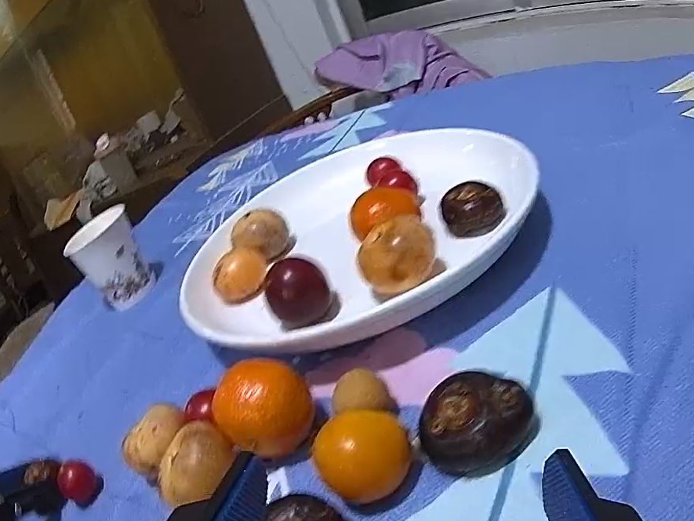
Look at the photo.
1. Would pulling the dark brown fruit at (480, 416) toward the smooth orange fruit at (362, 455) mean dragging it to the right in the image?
No
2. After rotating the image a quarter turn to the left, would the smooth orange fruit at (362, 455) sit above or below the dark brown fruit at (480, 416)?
Below
